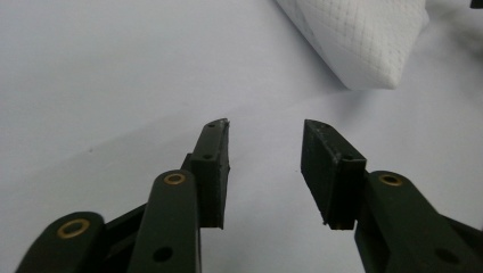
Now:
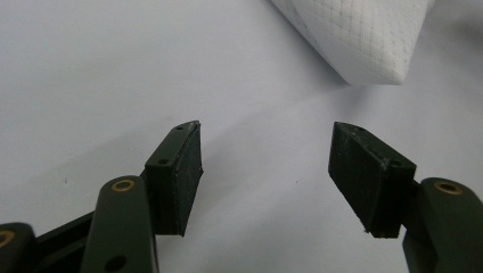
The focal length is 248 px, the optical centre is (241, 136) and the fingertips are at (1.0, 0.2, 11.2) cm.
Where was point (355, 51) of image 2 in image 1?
[356, 58]
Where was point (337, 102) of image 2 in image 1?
[337, 105]
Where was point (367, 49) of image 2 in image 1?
[366, 56]
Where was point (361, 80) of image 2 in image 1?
[360, 85]
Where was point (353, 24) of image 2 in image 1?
[356, 34]
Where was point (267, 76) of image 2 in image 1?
[272, 75]
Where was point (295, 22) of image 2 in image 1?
[303, 29]
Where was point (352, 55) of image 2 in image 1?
[354, 61]
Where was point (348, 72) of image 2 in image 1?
[348, 77]
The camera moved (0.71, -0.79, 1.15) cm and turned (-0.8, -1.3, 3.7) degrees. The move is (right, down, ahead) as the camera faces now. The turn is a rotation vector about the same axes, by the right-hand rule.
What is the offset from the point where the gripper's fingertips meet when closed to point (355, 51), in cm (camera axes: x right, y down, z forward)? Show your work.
Match in image 1: (356, 58)
Lens distortion: small
With the camera's turn undone = (356, 58) rotated by (0.8, 1.3, -3.7) degrees = (358, 46)
Shift in y = 46 - 51 = -5 px, too small to triangulate
Depth by eye ~ 15.7 cm
Right of the camera = (x - centre x) * depth / focal length = (355 - 241) * 15.7 / 248 = 7.2 cm
Down from the camera = (y - centre y) * depth / focal length = (51 - 136) * 15.7 / 248 = -5.4 cm
From the fingertips = (right, down, depth) - fingertips = (7.2, -5.4, 15.7) - (1.0, 0.2, 11.2) = (6.2, -5.6, 4.5) cm
Would the fingertips close on that exact spot? no
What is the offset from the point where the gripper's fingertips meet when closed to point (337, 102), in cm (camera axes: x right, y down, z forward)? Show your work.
Match in image 1: (337, 105)
Lens distortion: small
With the camera's turn undone = (337, 105) rotated by (0.8, 1.3, -3.7) degrees = (341, 95)
Shift in y = 95 - 102 = -7 px, too small to triangulate
Depth by eye ~ 17.7 cm
Right of the camera = (x - centre x) * depth / focal length = (337 - 241) * 17.7 / 248 = 6.9 cm
Down from the camera = (y - centre y) * depth / focal length = (102 - 136) * 17.7 / 248 = -2.4 cm
From the fingertips = (right, down, depth) - fingertips = (6.9, -2.4, 17.7) - (1.0, 0.2, 11.2) = (5.9, -2.6, 6.5) cm
Would the fingertips close on that exact spot? no
